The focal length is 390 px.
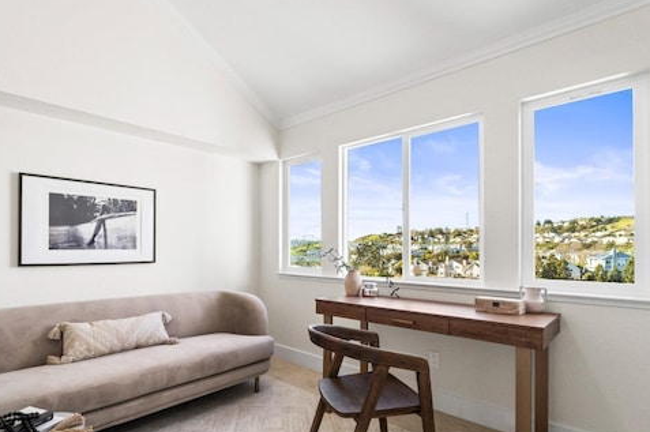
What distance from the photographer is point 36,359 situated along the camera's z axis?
236cm

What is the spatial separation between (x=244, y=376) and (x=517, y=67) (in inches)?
115

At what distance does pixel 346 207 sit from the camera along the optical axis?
3.79m

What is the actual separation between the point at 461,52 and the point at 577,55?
70cm

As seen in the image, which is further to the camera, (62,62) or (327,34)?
(327,34)

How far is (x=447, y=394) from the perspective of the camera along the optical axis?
9.39ft

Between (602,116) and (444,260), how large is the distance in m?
1.31

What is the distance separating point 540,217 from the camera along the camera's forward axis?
8.79 feet

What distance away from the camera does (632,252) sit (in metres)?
2.36

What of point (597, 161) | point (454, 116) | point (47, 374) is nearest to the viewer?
point (47, 374)

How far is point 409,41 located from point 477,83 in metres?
0.57

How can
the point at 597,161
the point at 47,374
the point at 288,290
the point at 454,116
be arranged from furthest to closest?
1. the point at 288,290
2. the point at 454,116
3. the point at 597,161
4. the point at 47,374

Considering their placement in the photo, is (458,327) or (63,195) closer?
(458,327)

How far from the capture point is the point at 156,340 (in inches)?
111

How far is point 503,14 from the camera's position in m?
2.60

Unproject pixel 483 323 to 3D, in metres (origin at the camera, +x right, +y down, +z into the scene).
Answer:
(0.87, 0.61, 2.22)

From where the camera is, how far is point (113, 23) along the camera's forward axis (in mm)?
2904

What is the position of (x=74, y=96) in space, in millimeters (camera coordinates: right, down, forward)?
(-1774, -843, 2636)

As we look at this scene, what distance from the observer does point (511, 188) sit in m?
2.71

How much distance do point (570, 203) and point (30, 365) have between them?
3633 millimetres

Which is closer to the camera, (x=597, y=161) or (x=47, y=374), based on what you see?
(x=47, y=374)

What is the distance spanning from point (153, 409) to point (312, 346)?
1.75 meters

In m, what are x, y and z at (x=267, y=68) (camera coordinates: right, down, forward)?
(-0.54, -1.35, 3.63)
